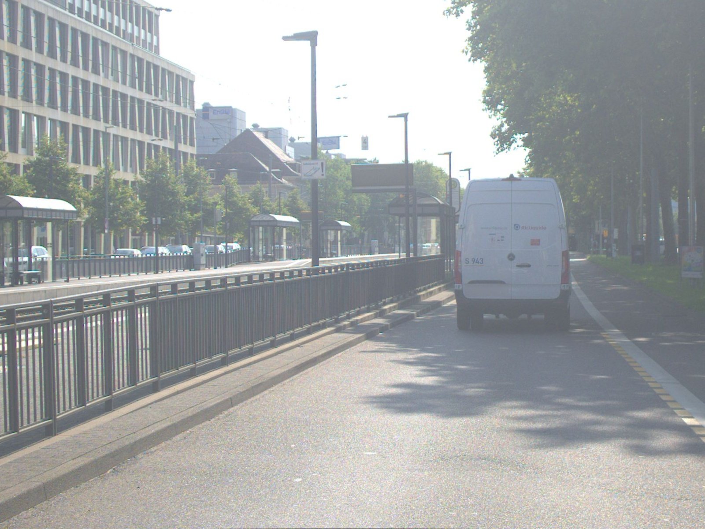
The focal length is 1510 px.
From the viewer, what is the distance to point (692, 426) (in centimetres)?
1288

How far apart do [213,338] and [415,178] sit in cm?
2605

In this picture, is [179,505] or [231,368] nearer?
[179,505]

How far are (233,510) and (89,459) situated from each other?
5.00 feet

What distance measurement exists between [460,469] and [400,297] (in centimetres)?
2150

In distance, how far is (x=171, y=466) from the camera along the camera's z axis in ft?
32.8

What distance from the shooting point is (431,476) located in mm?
9902

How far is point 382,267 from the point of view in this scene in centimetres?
2880

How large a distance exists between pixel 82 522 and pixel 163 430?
315cm

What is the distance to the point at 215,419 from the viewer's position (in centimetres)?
1235

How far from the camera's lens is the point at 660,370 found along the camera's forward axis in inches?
727

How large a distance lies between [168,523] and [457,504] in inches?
73.0

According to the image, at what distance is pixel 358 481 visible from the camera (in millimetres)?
9584

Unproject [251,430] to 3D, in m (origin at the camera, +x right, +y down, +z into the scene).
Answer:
(-0.81, 1.32, 12.09)

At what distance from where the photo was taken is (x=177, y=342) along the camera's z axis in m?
13.8

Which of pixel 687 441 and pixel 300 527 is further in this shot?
pixel 687 441

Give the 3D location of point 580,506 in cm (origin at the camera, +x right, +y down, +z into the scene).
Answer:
(132, 139, 877)

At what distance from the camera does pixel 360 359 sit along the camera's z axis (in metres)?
19.4

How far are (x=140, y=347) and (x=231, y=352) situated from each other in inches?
130

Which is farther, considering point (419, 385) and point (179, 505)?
point (419, 385)

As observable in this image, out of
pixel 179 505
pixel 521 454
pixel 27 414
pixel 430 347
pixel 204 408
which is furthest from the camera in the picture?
pixel 430 347

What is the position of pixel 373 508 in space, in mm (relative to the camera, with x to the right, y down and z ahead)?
(122, 1391, 8661)

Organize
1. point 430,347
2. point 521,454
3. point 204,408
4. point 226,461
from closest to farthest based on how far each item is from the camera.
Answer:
point 226,461 < point 521,454 < point 204,408 < point 430,347
